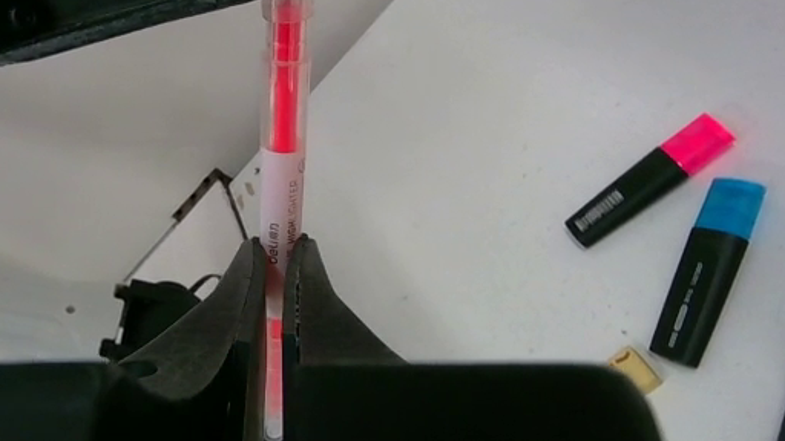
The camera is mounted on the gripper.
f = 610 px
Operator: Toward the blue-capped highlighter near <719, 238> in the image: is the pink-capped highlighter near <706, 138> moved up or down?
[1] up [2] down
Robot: 2
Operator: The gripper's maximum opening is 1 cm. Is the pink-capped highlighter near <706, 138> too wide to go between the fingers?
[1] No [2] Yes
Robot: 2
